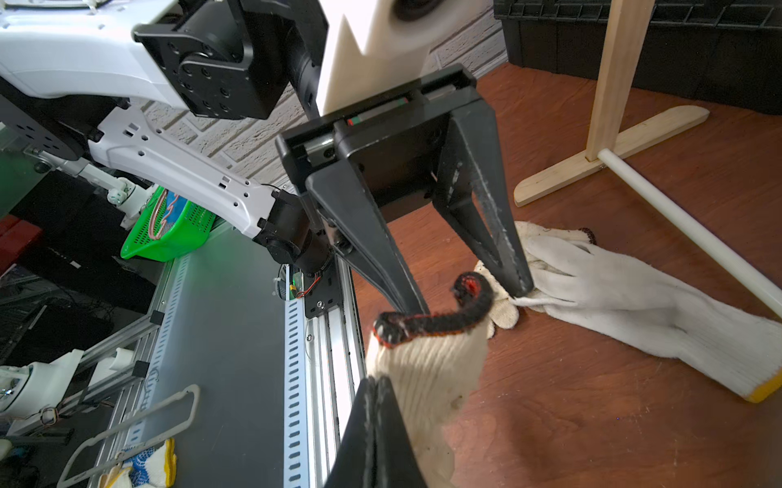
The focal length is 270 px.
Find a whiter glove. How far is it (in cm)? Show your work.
Pixel: (601, 290)
Opposite edges: (639, 348), (669, 275)
Apparent span = √((669 - 639)² + (348 - 275)²) = 79 px
Physical span ≈ 7.3 cm
Depth = focal length · physical span / apparent span = 270 · 7.3 / 79 = 24.9 cm
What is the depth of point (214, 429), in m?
0.439
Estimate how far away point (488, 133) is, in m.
0.130
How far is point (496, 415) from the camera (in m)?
0.283
